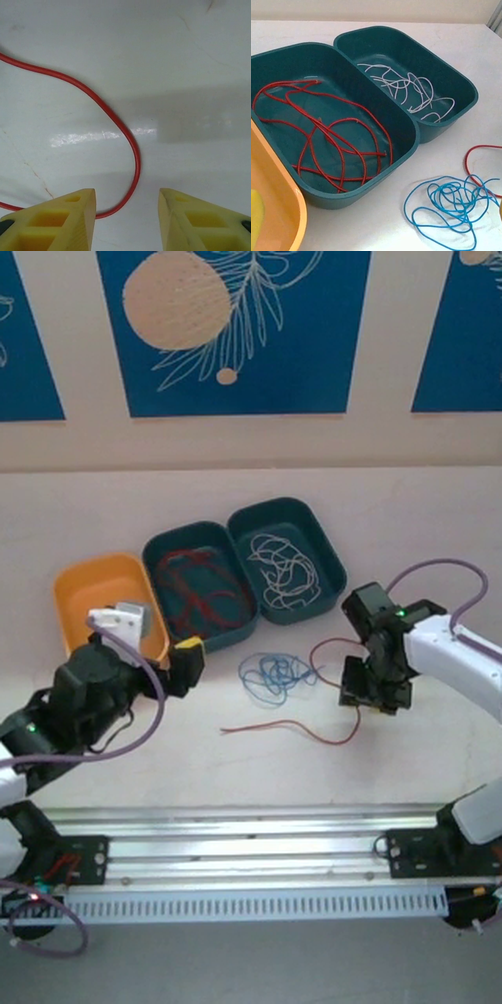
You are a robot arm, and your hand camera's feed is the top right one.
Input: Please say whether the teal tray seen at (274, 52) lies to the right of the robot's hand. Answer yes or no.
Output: no
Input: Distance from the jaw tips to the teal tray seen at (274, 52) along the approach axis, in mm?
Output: 274 millimetres
